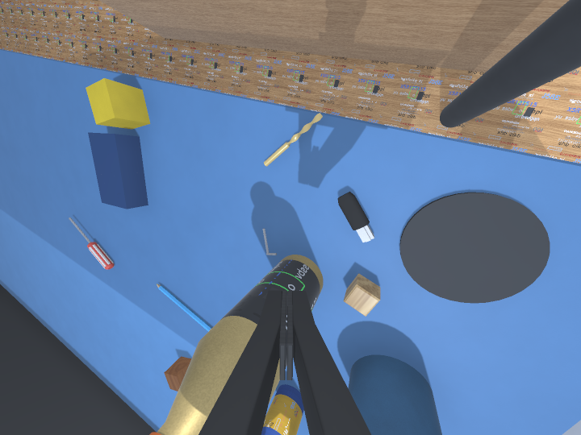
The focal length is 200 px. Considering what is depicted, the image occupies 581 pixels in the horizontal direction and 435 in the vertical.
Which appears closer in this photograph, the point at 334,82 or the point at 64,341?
the point at 64,341

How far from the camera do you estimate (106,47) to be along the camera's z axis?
1447 mm

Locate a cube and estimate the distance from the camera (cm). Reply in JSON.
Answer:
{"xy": [362, 295], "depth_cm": 19.8}

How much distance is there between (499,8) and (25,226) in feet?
4.351

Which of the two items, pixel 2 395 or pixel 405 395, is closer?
pixel 405 395

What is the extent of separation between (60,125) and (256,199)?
0.433m

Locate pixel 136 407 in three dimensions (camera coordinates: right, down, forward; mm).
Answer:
(-425, 525, 564)

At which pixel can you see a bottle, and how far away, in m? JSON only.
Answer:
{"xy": [231, 343], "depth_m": 0.126}

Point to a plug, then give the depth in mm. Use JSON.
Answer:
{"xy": [356, 216], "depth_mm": 195}

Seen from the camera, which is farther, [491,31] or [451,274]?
[491,31]

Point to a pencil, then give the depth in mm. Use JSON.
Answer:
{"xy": [185, 308], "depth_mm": 353}

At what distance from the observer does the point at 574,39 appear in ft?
0.851

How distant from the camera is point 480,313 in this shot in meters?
0.185

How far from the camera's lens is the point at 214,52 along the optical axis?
3.723 ft

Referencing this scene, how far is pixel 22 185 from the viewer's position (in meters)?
0.513

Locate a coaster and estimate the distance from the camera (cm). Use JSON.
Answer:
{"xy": [474, 247], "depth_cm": 17.2}

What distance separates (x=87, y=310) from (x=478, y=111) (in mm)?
1186

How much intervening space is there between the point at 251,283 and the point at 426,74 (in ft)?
3.366

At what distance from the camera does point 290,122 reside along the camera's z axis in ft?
0.693

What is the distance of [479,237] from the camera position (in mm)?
169

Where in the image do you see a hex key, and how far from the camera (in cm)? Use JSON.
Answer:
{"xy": [266, 245], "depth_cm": 25.7}

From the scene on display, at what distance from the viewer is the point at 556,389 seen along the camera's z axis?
6.93 inches

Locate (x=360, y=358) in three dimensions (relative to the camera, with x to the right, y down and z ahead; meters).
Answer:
(0.084, 0.169, 0.246)
